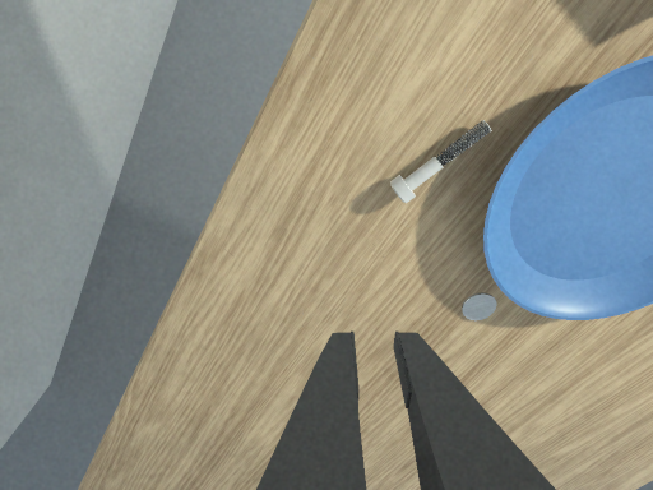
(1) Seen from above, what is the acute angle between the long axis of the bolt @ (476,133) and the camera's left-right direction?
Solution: 41 deg
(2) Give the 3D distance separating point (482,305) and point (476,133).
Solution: 125 mm
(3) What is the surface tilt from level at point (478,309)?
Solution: 0 deg
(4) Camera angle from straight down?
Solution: 30 deg
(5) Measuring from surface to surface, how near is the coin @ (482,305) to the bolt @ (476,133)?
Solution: 92 mm
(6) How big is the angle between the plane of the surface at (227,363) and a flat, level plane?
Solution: 0 deg
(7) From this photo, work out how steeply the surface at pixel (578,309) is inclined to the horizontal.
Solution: 44 deg
